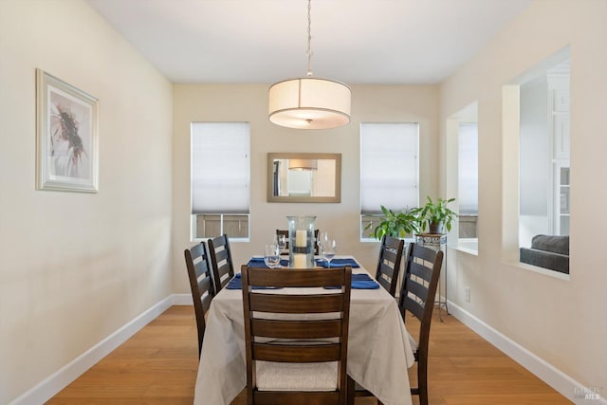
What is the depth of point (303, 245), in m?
2.287
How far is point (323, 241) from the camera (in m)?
2.587
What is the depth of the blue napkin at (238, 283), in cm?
211.9
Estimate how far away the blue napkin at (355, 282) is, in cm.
212.7
